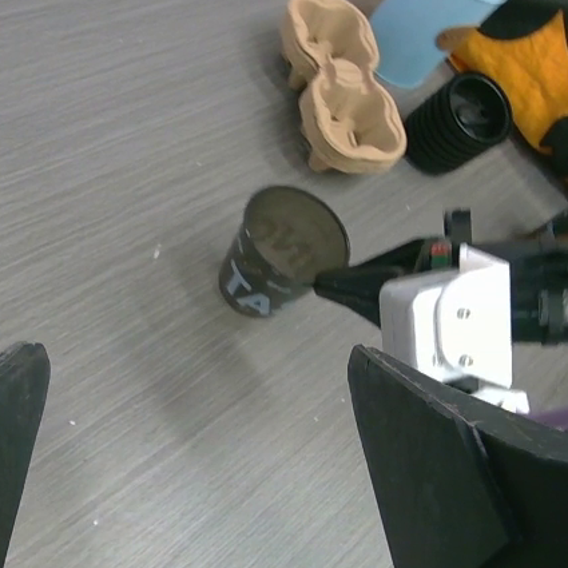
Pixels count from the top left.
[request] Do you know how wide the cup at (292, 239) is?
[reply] about 75 mm
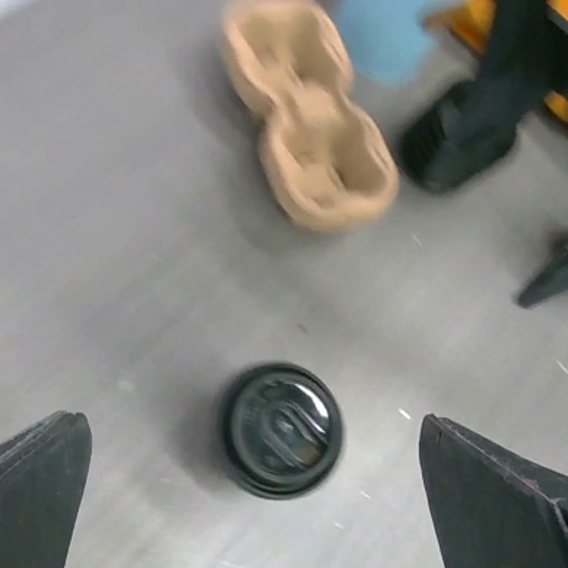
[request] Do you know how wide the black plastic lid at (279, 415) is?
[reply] about 80 mm
